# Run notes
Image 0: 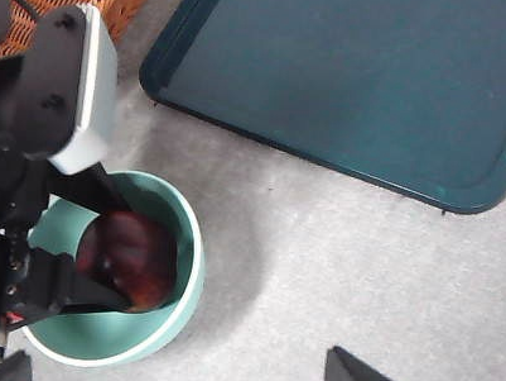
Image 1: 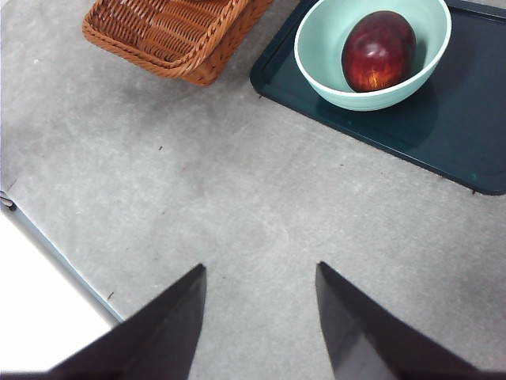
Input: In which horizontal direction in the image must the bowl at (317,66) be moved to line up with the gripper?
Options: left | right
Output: left
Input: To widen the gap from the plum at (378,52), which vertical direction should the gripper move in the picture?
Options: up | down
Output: down
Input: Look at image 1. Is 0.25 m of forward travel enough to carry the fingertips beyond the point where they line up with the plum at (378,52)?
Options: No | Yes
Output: Yes
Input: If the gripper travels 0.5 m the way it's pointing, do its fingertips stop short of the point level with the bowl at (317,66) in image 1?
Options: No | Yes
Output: No
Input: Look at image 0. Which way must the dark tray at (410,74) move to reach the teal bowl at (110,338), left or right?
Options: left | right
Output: left
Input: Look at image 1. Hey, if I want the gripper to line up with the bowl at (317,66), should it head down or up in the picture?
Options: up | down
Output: up
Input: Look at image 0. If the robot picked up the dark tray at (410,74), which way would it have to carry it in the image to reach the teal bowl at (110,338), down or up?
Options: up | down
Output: down
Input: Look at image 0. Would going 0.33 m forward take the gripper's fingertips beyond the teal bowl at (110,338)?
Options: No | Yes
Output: Yes
